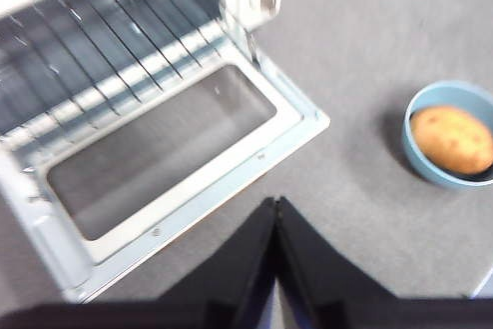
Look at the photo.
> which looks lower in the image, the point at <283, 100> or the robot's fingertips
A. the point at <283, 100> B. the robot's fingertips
B.
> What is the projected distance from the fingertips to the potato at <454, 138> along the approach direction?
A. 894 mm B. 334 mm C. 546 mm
B.
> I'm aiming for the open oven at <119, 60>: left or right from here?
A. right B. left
B.
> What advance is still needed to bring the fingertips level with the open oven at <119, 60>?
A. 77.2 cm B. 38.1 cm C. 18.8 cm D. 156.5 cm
B.
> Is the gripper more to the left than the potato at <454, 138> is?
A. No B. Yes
B.
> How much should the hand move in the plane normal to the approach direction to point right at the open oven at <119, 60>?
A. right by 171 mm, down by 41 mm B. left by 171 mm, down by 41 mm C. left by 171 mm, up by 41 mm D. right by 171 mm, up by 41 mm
B.
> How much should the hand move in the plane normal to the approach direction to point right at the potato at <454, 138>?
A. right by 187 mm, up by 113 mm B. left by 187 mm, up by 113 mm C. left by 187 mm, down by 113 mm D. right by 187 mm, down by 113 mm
D.
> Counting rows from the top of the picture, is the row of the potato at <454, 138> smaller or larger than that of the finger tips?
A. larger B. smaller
B.
